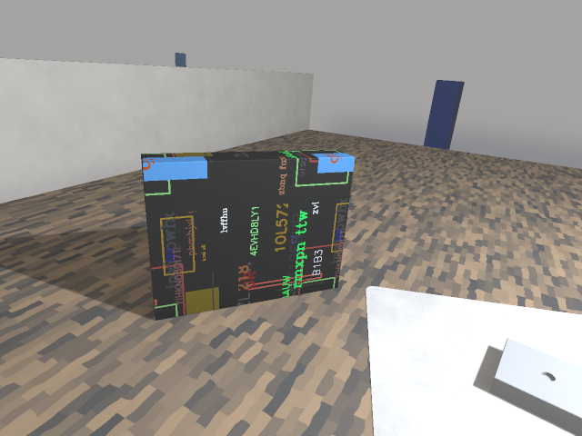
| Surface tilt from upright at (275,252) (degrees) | 0 |
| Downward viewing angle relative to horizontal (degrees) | 22 |
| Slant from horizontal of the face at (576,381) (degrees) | 0 |
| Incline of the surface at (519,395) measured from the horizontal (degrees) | 89 |
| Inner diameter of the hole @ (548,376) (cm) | 1 |
